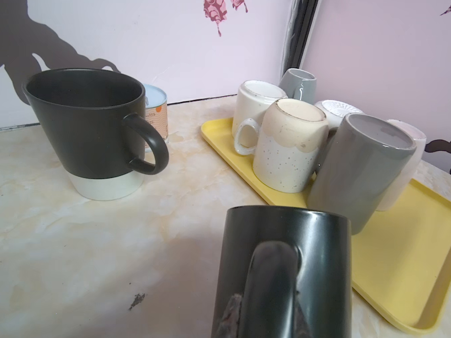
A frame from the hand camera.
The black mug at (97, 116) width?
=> about 86 millimetres
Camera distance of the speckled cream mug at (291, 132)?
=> about 262 millimetres
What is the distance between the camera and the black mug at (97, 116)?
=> about 181 millimetres
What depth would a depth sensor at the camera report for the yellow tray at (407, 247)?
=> about 282 millimetres
